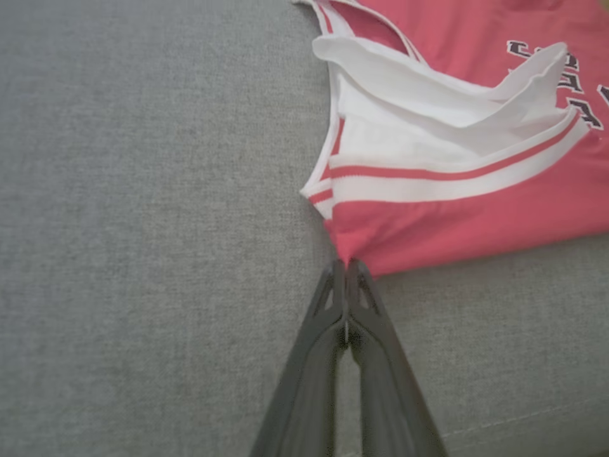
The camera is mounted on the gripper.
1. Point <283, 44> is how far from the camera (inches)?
Close to 6.7 in.
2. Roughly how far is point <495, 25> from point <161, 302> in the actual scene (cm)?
It comes to 27.7 cm.
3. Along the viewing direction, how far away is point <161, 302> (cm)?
Close to 10.8 cm.
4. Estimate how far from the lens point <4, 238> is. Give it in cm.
Maybe 11.0 cm.
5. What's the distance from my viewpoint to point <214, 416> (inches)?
It's roughly 3.8 in from the lens.
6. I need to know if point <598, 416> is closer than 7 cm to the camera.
No
